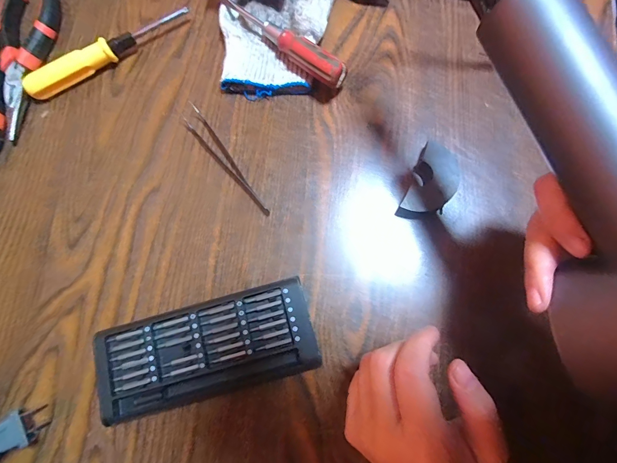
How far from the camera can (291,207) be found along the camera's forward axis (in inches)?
10.54

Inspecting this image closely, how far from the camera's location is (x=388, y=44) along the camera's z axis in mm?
297

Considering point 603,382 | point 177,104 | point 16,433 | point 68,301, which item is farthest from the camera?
point 177,104

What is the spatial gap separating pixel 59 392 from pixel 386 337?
24.4 cm

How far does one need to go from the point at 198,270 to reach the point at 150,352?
0.220 feet

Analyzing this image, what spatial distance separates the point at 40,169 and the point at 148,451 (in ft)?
0.805

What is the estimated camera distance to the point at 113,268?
26.0 centimetres

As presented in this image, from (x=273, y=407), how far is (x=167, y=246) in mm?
149

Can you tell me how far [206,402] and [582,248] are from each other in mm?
249

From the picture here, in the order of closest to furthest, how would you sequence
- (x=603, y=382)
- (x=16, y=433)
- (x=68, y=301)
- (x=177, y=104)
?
(x=603, y=382) < (x=16, y=433) < (x=68, y=301) < (x=177, y=104)

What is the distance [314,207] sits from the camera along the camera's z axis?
0.877ft

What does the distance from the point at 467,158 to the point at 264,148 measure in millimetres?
171

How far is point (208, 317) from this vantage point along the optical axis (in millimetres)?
238

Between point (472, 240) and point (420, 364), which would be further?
point (472, 240)

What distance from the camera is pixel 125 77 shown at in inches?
11.68

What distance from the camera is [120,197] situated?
27.3cm

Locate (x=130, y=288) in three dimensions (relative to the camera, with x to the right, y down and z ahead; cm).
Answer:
(-14.1, 4.5, 25.6)

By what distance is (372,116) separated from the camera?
0.284 m

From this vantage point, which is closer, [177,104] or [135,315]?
[135,315]

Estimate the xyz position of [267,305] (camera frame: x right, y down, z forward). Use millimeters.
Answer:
(-30, 55, 238)

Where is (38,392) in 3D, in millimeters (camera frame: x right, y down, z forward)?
(-199, 118, 238)

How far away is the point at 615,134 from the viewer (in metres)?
0.138

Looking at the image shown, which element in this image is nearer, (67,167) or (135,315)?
(135,315)
